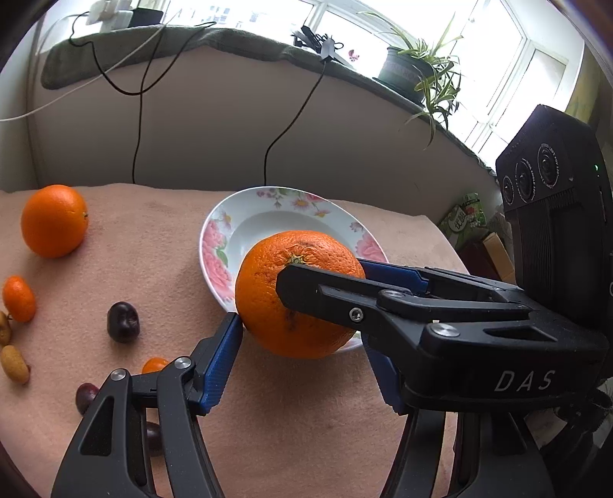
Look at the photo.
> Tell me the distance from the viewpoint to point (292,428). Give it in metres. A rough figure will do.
0.13 m
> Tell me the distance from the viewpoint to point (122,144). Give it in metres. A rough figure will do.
0.27 m
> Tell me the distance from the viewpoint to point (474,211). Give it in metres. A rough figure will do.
0.64 m
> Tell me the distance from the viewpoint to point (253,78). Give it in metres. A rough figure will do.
0.28 m
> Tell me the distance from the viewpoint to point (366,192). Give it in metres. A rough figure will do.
0.55 m
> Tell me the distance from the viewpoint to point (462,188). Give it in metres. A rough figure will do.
0.65 m
